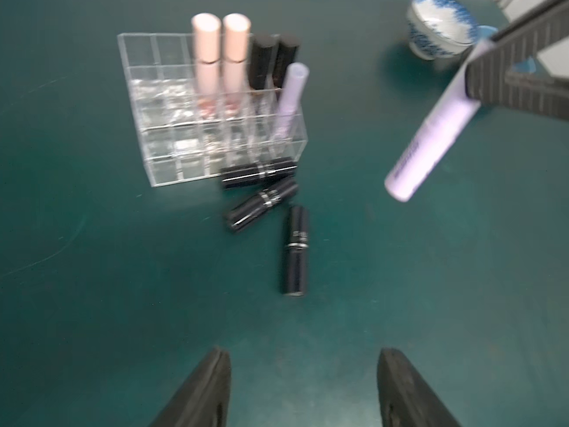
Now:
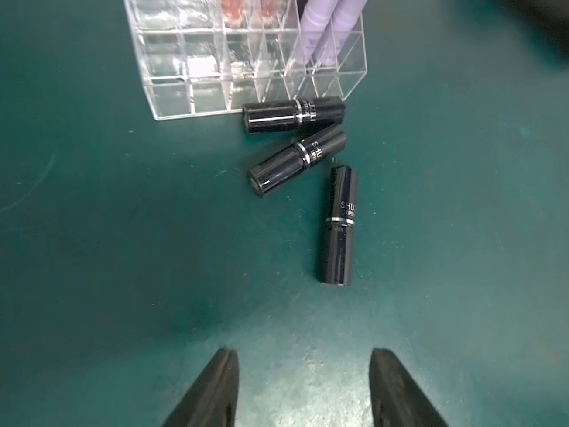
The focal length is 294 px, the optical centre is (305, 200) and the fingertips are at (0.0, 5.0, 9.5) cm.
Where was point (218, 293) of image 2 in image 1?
[204, 310]
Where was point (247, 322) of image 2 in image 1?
[228, 331]
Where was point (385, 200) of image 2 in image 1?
[334, 230]
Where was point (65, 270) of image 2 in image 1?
[90, 299]
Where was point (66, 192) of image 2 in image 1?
[92, 242]
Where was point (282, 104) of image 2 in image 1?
[248, 166]
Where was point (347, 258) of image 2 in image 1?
[303, 272]
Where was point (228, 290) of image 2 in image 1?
[212, 306]
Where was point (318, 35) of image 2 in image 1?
[270, 119]
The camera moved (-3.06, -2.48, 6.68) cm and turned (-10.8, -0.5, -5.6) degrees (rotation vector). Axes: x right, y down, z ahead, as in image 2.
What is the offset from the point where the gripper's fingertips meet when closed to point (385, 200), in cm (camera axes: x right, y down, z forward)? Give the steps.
In image 1: (334, 230)
Lens distortion: small
Without the rotation = (334, 230) rotated by (10.8, 0.5, 5.6) degrees = (336, 177)
Disparity in x = 336 − 385 = -49 px
Pixels from centre = 336 − 305 = 31 px
Depth = (focal length × move right − pixels from centre × move ahead) ÷ disparity = (294 × (-3.06) − 31 × 6.68) ÷ (-49) = (-899.64 − 207.08) ÷ (-49) = -1106.72 ÷ (-49) = 22.6 cm
Right of the camera = (x − centre x) × depth ÷ focal length = (385 − 305) × 22.6 ÷ 294 = 6.1 cm
Down from the camera = (y − centre y) × depth ÷ focal length = (200 − 200) × 22.6 ÷ 294 = 0.0 cm
Offset = (right, down, depth) − fingertips = (6.1, 0.0, 22.6) − (0.0, 5.0, 9.5) = (6.1, -5.0, 13.1) cm
Is that point where the fingertips would close? no
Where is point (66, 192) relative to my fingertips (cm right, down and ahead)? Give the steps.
In image 1: (92, 242)
Lens distortion: small
Without the rotation = (92, 242) rotated by (10.8, 0.5, 5.6) degrees = (96, 166)
Disparity in x = 96 − 66 = 30 px
Pixels from centre = 96 − 305 = -209 px
Depth = (focal length × move right − pixels from centre × move ahead) ÷ disparity = (294 × (-3.06) − (-209) × 6.68) ÷ 30 = (-899.64 − (-1396.12)) ÷ 30 = 496.48 ÷ 30 = 16.5 cm
Right of the camera = (x − centre x) × depth ÷ focal length = (66 − 305) × 16.5 ÷ 294 = -13.4 cm
Down from the camera = (y − centre y) × depth ÷ focal length = (192 − 200) × 16.5 ÷ 294 = -0.4 cm
Offset = (right, down, depth) − fingertips = (-13.4, -0.4, 16.5) − (0.0, 5.0, 9.5) = (-13.4, -5.4, 7.0) cm
Is that point where the fingertips would close? no
